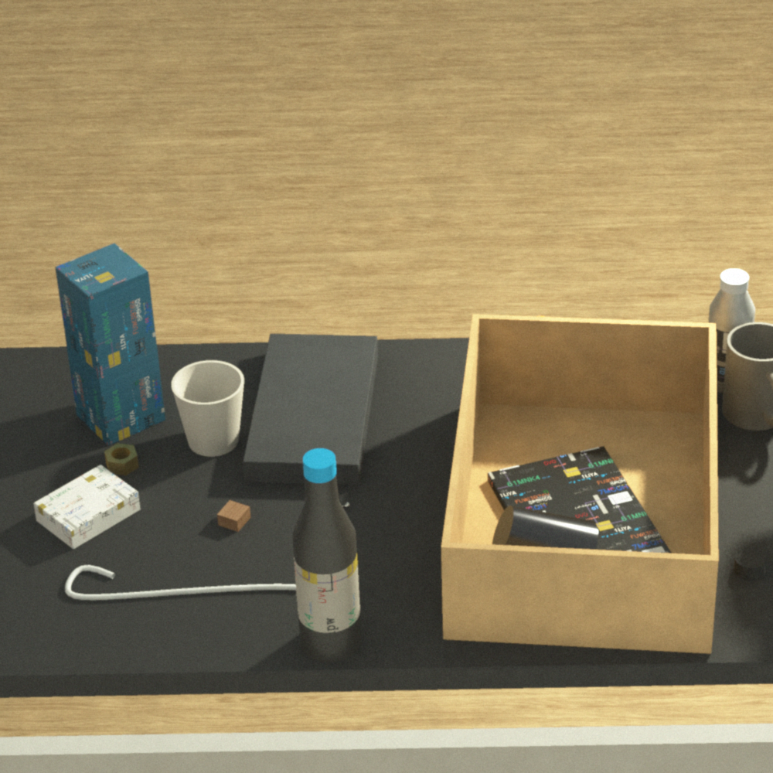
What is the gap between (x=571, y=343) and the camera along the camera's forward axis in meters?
2.43

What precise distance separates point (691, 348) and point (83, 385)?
66.0 cm

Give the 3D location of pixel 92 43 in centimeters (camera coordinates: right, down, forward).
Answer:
(-60.1, -70.1, 460.1)

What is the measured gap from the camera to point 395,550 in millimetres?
2310

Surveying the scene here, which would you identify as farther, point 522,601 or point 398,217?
point 398,217

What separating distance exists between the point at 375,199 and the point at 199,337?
50.8cm

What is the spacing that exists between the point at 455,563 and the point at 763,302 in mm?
1786

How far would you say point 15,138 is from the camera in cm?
431.0

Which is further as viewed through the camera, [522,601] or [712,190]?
[712,190]

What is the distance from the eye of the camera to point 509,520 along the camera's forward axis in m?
2.19

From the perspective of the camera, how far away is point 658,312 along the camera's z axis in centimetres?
379.1

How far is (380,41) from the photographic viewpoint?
457.1 centimetres

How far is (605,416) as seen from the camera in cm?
247.1

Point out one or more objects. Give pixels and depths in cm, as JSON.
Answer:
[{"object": "box", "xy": [86, 506], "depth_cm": 234.1}]

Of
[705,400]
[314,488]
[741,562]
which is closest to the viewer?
[314,488]

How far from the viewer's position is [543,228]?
4.01m

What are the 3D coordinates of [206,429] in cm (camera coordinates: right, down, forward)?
(-19.3, 4.6, 241.1)

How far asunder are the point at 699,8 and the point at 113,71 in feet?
3.96
